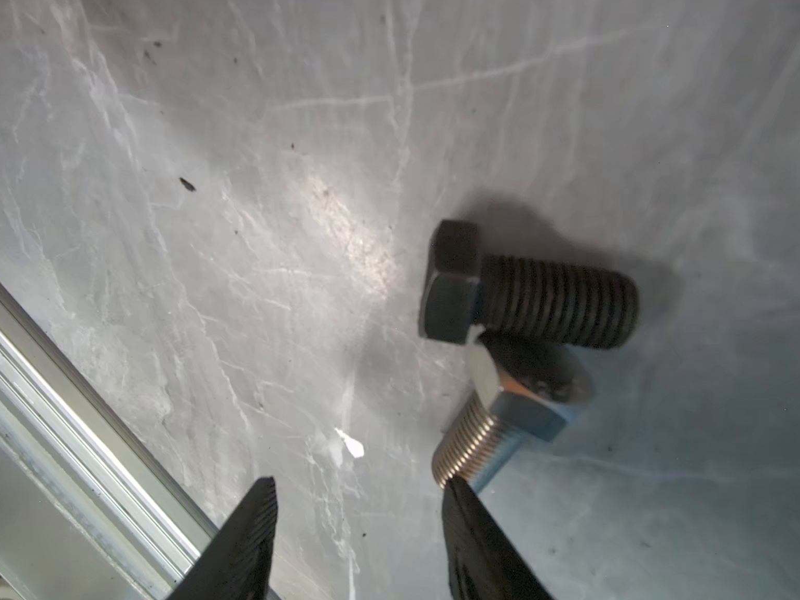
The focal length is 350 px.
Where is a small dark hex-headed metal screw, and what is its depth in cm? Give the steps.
Location: (538, 300)
Endpoints: (426, 276), (638, 311)
Apparent span = sqrt((638 - 426)^2 + (311 - 276)^2) = 215 px
Actual span ≈ 4.0 cm
Depth = focal length * actual span / apparent span = 350 * 4.0 / 215 = 6.5 cm
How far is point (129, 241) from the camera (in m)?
0.13
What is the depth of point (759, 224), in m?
0.07
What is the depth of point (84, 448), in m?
0.23
